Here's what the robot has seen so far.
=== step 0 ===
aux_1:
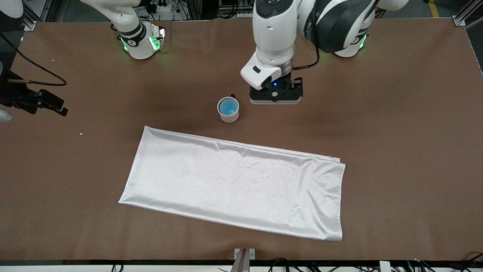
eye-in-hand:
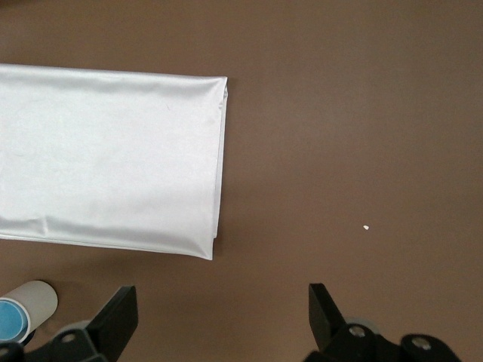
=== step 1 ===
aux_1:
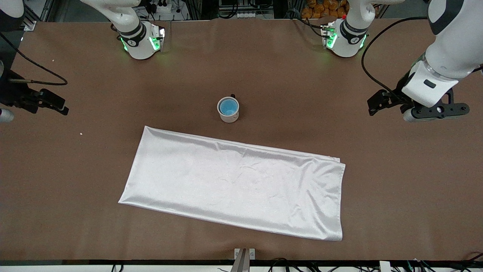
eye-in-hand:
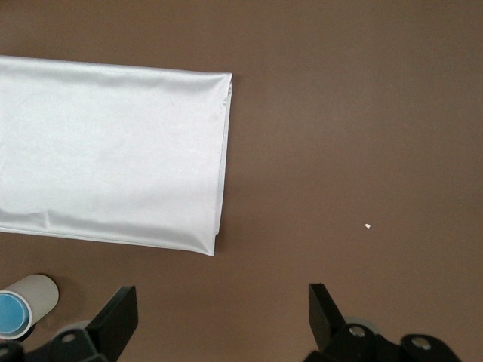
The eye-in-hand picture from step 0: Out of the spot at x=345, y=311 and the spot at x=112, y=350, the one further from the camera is the spot at x=345, y=311.
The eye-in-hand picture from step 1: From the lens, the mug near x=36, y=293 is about 57.0cm away.
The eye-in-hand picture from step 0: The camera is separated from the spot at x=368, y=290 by 57.6cm.
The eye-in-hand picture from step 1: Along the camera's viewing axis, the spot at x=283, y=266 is 58.5cm out.
